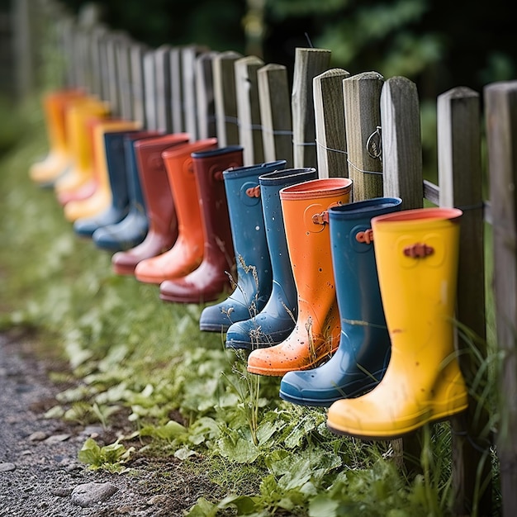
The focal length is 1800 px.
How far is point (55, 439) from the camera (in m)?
6.477
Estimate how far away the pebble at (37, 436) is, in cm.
653.5
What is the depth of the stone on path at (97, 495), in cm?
544.5
